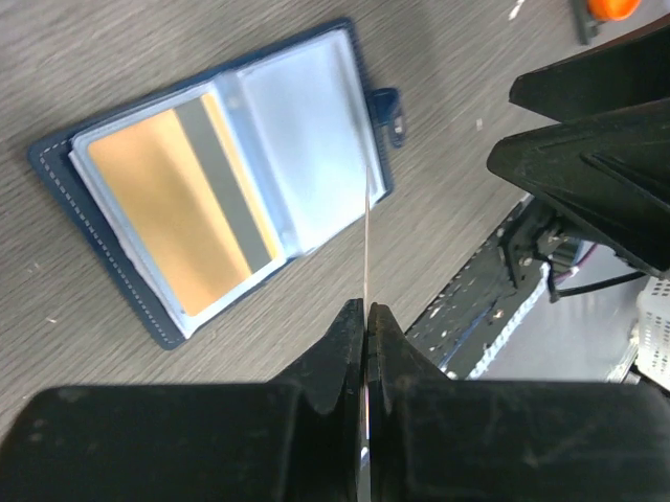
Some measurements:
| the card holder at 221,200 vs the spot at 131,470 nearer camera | spot at 131,470 |
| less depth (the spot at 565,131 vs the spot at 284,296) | spot at 565,131 |
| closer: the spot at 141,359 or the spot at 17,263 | spot at 17,263 |
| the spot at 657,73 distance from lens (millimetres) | 197 |
